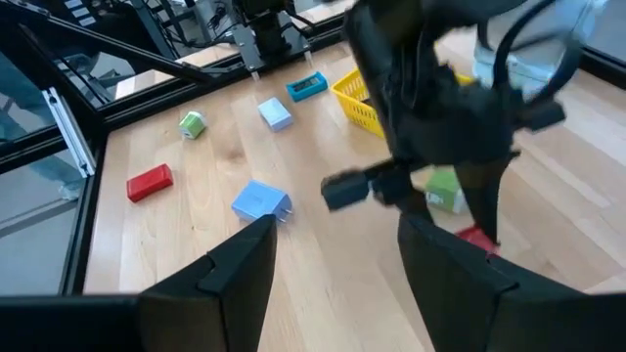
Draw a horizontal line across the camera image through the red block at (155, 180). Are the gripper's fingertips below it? yes
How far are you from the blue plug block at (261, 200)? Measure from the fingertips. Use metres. 0.273m
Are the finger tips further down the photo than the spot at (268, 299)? no
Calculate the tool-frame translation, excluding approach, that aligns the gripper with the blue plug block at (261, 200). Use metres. 0.070m left; 0.104m down
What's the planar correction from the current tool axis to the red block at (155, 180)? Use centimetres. 23.7cm left; 11.1cm down
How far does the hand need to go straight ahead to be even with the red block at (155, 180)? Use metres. 0.326m
